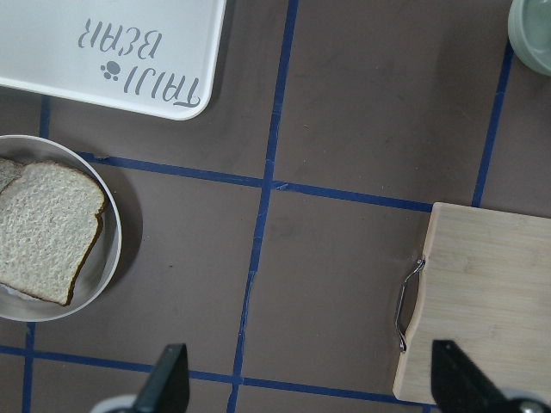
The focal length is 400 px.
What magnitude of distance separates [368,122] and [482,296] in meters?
0.234

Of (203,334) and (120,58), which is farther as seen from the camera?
(203,334)

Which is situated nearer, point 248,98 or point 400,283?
point 248,98

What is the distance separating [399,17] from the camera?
418mm

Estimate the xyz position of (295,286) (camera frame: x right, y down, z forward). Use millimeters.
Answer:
(21, 92, 461)

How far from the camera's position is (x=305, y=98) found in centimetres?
42.9

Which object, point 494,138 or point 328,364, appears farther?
point 328,364

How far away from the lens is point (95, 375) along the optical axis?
47.3 cm

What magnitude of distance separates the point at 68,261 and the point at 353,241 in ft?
0.999

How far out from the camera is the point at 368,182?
444 mm

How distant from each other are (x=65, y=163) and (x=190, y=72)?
0.533ft

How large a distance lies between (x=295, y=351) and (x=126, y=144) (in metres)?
0.304

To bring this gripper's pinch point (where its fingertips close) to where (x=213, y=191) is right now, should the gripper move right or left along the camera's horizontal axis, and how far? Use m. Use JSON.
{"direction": "left", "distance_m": 0.083}

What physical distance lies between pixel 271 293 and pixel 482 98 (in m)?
0.317

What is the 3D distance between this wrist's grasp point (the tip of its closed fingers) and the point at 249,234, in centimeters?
29.5

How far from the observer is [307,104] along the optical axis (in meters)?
0.430

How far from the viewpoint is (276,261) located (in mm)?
456

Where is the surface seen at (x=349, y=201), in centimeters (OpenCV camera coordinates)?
(8.0, -0.5, 44.7)

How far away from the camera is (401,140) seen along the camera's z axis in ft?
1.437

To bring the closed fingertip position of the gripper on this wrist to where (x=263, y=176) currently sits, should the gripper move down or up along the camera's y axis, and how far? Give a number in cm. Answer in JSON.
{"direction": "up", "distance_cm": 9.0}

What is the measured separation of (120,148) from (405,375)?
41.1cm

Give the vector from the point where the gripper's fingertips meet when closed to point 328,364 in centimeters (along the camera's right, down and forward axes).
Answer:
(4.9, 13.0, 31.6)

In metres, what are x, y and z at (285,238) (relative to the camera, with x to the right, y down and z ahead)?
(0.009, 0.036, 0.452)

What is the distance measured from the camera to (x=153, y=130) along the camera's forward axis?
0.431 metres

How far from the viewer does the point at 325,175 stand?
44.2 centimetres
